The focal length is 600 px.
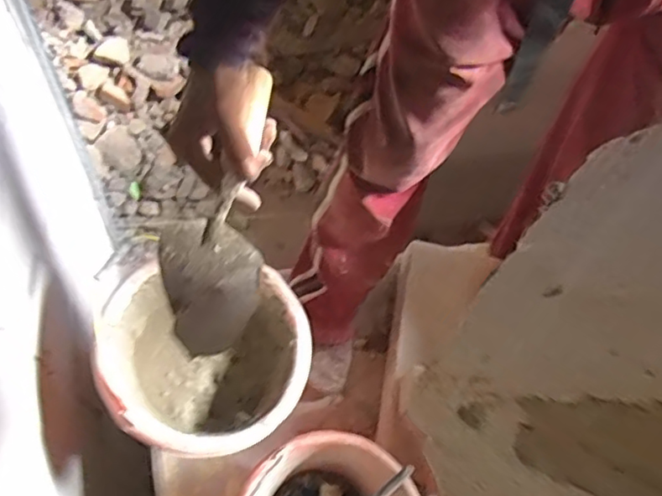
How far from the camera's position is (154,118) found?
6.797 ft

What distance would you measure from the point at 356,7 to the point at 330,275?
166.5 centimetres

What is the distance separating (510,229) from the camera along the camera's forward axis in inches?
42.21

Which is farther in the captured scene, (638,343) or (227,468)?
(227,468)

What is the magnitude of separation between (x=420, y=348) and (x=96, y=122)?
4.793 feet

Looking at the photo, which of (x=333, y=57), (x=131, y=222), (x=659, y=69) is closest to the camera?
(x=659, y=69)

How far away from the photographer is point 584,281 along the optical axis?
0.332 m

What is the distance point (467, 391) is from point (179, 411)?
663 mm

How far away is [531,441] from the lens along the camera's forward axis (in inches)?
10.58

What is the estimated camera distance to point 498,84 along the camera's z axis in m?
0.616

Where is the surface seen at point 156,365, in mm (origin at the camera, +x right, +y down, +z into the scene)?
(-265, 179, 876)

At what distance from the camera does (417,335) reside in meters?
0.992

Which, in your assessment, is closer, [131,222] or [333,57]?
[131,222]

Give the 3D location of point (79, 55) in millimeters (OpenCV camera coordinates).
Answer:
(-902, -690, 2058)

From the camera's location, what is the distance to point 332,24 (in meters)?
2.259

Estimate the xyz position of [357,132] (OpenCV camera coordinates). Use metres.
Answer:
(0.028, -0.134, 0.714)

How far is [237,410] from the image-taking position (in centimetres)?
90.7

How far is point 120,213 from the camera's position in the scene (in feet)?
6.217

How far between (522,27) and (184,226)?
344mm

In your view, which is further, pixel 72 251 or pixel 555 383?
pixel 72 251

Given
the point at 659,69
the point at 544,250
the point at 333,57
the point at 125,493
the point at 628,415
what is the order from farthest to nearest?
the point at 333,57, the point at 125,493, the point at 659,69, the point at 544,250, the point at 628,415

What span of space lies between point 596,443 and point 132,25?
2496mm

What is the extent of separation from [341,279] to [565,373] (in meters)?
0.641
